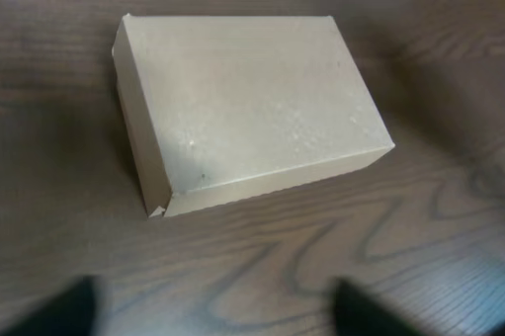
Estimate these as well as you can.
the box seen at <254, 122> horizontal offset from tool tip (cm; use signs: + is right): 3.0
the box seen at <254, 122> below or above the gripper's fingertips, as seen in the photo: above
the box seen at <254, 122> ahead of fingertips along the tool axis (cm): 15.2
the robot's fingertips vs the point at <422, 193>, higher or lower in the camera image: lower
